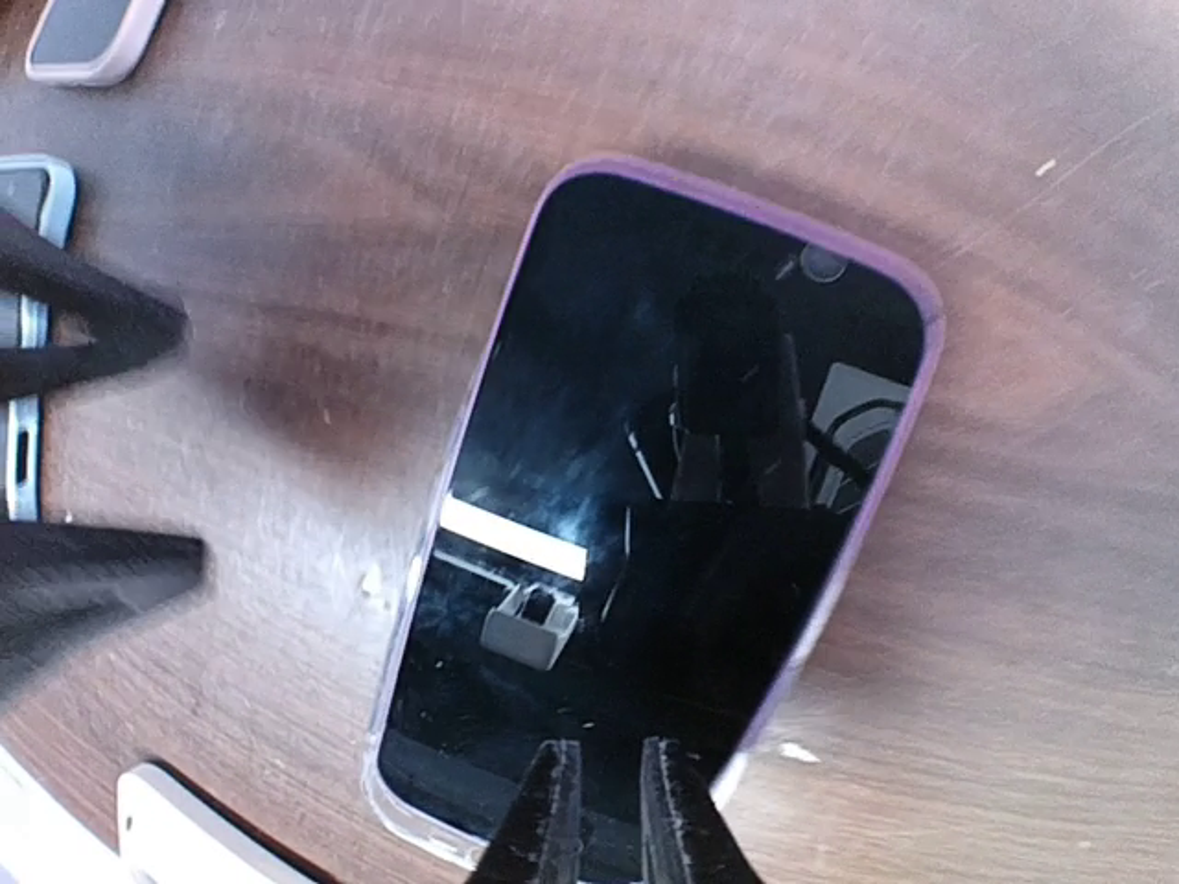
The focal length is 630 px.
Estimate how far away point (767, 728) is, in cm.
12.3
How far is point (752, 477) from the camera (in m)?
0.103
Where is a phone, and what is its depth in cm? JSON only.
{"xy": [710, 363], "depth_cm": 10.1}
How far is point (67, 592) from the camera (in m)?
0.069
